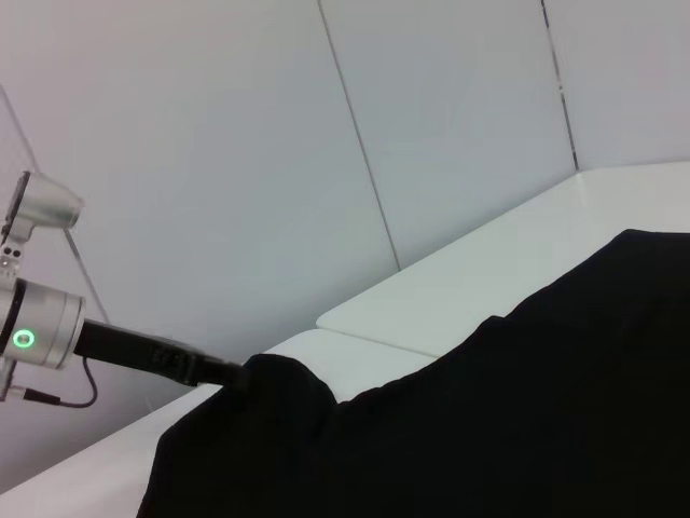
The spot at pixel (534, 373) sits 53.4 centimetres from the camera.
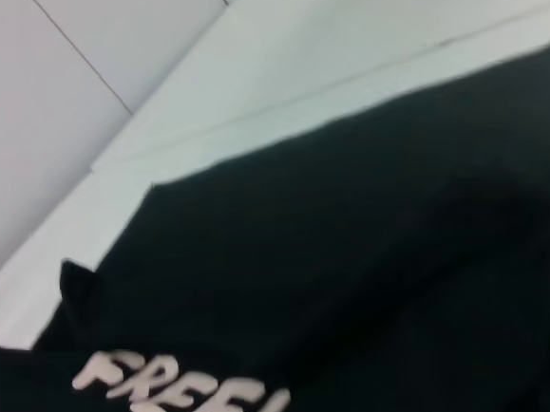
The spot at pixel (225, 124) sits 78.4 centimetres from the camera.
